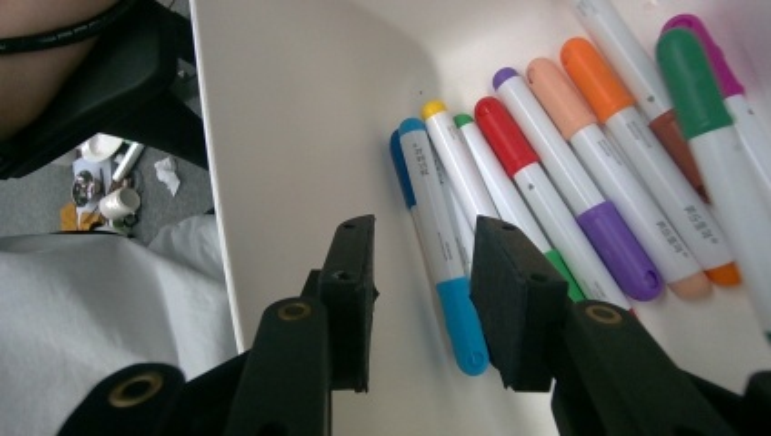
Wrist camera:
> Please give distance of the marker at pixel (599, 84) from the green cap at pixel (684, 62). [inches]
1.3 inches
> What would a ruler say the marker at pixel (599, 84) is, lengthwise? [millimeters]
132 millimeters
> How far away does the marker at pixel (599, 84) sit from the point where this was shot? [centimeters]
18.7 centimeters
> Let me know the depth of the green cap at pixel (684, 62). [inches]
6.5 inches
